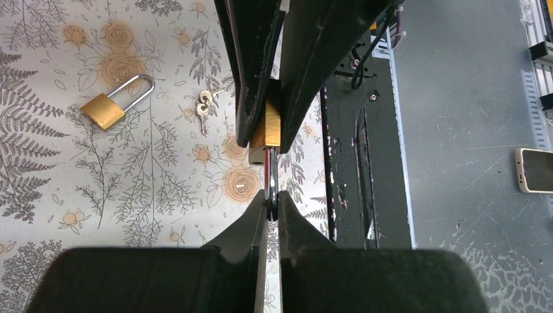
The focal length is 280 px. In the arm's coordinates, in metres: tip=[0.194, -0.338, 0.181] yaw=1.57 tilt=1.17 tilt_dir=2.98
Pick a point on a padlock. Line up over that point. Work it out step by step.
Padlock: pixel (102, 110)
Where the gripper would land: (221, 215)
Gap right in the picture ≈ -0.122 m
Gap up in the picture ≈ 0.094 m
Picture right, in the arm's axes = (cos(yaw), sin(yaw)) = (cos(1.57), sin(1.57)) = (0.001, 1.000)
Picture up, in the arm's axes = (-sin(yaw), cos(yaw)) = (-1.000, 0.001)
Move = gap right × picture right + gap up × picture up = -0.122 × (0.001, 1.000) + 0.094 × (-1.000, 0.001) = (-0.094, -0.122) m
Goal = tip + move = (0.194, -0.338) + (-0.094, -0.122) = (0.100, -0.460) m
Distance to move = √((-0.094)² + (-0.122)²) = 0.154 m
Lined up before the move (within 0.02 m)? 0.154 ≥ 0.02, so no
